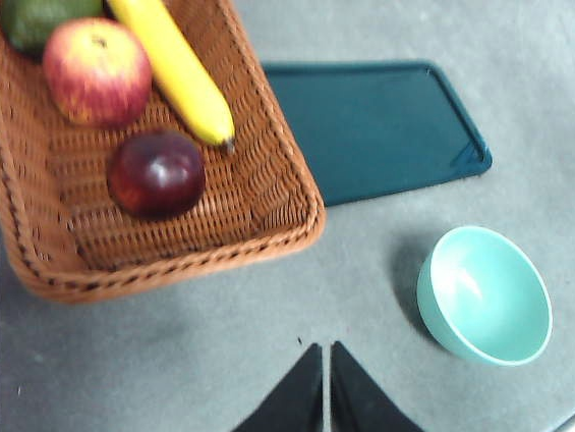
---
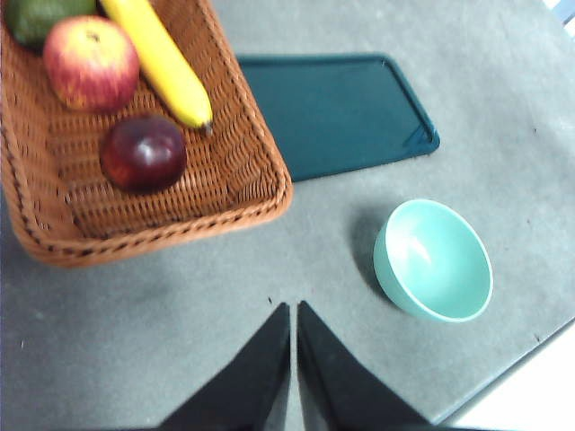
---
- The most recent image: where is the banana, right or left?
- left
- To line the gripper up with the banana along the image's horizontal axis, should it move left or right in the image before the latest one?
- left
